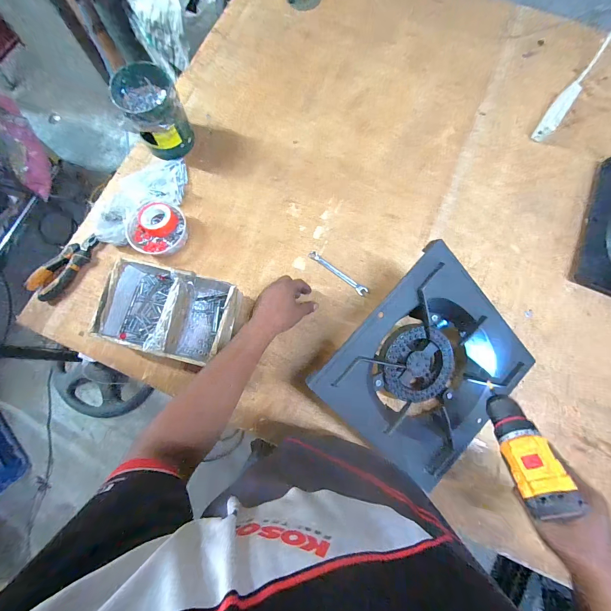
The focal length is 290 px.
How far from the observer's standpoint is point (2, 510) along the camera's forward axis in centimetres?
117.2

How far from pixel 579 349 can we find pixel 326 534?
63.7 centimetres

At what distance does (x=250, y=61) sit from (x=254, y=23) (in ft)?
0.396

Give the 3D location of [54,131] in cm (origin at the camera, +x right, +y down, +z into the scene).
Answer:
(-138.7, -96.5, 161.1)

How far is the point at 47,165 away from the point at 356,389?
159.6cm

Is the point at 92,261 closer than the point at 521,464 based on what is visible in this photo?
No

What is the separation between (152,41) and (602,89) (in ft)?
4.125

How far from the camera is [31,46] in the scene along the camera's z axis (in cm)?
143.6

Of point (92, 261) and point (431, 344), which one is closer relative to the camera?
point (431, 344)

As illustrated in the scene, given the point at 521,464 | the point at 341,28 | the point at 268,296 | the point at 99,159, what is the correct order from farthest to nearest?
the point at 99,159, the point at 341,28, the point at 268,296, the point at 521,464

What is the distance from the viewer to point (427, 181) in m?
0.630

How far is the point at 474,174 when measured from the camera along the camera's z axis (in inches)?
25.15

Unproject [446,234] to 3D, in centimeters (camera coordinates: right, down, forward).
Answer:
(30.0, -15.0, 61.9)

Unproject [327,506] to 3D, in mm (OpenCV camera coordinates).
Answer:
(17, 162, 234)

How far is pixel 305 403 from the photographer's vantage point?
54.1 centimetres

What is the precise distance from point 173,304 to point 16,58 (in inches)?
82.36

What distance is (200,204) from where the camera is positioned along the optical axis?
0.626 metres

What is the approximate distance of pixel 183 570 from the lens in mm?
163

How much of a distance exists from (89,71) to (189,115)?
1.467 meters

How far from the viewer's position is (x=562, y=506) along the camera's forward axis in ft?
1.008

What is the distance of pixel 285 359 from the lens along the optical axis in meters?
0.556

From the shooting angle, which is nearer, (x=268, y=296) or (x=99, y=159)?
(x=268, y=296)

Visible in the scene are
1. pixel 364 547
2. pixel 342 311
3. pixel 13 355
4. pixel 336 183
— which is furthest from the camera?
pixel 13 355
